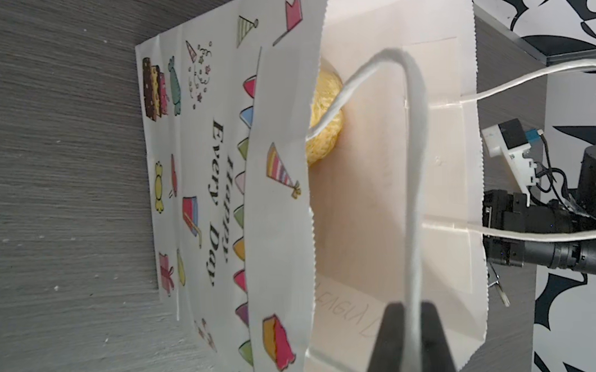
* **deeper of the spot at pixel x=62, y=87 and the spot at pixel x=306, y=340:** spot at pixel x=62, y=87
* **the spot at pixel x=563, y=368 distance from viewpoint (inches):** 30.3
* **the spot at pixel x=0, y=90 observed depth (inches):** 13.5
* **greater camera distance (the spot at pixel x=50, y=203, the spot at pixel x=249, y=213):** spot at pixel x=50, y=203
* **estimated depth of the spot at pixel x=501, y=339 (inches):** 27.8
